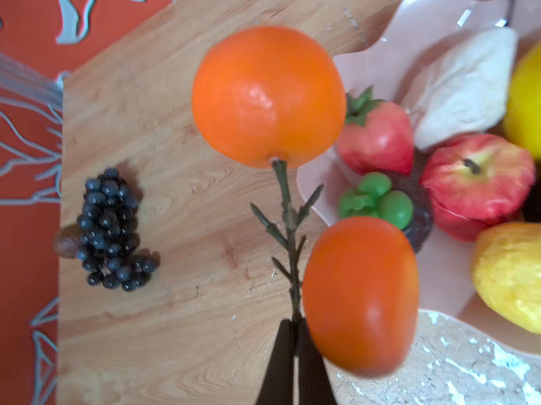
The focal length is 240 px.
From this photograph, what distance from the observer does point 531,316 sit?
0.114 m

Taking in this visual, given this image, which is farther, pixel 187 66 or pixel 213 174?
pixel 187 66

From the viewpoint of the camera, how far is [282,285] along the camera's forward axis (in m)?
0.268

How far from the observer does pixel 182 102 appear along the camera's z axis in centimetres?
38.0

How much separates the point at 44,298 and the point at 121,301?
0.659 ft

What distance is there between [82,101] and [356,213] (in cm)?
56.1

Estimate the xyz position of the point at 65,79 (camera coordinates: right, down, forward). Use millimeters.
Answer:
(-414, -235, 533)

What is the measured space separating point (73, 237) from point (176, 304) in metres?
0.172

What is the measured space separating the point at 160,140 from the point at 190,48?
0.146m

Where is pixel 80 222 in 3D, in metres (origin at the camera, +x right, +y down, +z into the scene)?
(-0.246, 0.023, 0.349)

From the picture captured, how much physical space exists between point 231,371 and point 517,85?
1.156 feet

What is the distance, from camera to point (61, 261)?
0.440 meters

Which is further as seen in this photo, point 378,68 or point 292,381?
point 378,68

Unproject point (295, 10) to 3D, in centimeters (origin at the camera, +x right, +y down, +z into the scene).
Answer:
(3.4, -24.1, 31.6)

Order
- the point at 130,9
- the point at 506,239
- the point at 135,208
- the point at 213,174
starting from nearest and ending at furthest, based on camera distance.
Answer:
the point at 506,239 < the point at 213,174 < the point at 135,208 < the point at 130,9

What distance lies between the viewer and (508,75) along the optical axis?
151 mm

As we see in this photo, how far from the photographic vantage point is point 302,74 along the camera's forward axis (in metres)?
0.060

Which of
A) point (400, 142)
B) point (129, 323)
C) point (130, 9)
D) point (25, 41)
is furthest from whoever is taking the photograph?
point (25, 41)

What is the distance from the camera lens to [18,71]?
0.501m

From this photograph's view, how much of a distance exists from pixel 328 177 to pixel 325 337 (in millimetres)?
159

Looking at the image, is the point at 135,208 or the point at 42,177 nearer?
the point at 135,208

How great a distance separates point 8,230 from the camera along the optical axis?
0.447 m

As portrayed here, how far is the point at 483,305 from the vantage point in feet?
0.504
